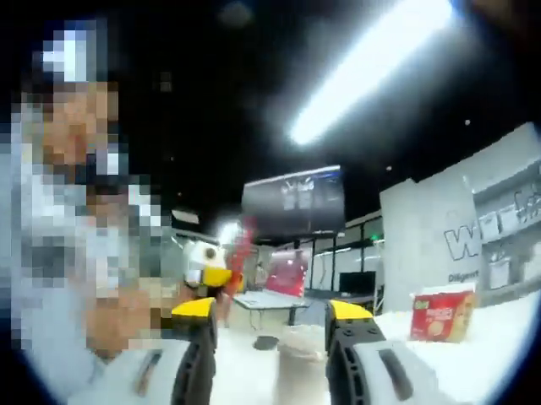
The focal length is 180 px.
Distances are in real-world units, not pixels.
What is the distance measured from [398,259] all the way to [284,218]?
7.570ft

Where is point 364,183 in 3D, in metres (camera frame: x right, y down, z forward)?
(1.531, -0.572, 2.631)

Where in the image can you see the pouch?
(441, 315)

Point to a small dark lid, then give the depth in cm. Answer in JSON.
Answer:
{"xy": [265, 343], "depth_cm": 44.7}

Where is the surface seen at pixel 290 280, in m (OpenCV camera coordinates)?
(0.086, 0.294, 0.801)

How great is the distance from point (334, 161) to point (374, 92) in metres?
1.22

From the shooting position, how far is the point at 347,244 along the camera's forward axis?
13.192ft

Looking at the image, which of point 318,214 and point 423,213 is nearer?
point 318,214

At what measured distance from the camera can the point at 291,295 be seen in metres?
0.75

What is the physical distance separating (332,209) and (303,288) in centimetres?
37.1

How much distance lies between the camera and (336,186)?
0.79 m

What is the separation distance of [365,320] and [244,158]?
270.1cm

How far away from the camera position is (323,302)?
208.2 cm

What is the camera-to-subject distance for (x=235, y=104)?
5.592 ft

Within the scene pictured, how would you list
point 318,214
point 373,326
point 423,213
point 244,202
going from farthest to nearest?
1. point 423,213
2. point 244,202
3. point 318,214
4. point 373,326

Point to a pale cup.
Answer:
[297,363]

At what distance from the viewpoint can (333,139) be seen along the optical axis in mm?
2005

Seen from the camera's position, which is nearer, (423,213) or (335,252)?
(423,213)

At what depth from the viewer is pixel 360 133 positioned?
181.3cm

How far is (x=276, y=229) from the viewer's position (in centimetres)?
90.0

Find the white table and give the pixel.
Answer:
(499, 337)
